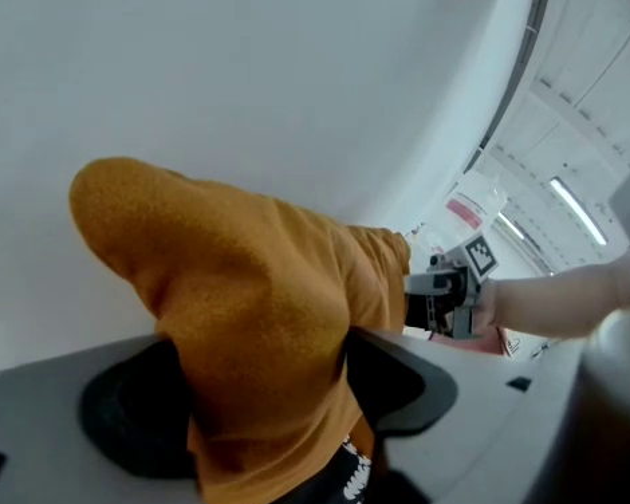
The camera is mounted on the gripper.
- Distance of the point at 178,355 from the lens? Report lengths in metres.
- 0.061m.
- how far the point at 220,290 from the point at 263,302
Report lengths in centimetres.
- 1.6cm.
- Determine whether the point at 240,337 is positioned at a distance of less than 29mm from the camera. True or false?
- False.
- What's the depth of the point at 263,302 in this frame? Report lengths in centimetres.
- 6.6cm.
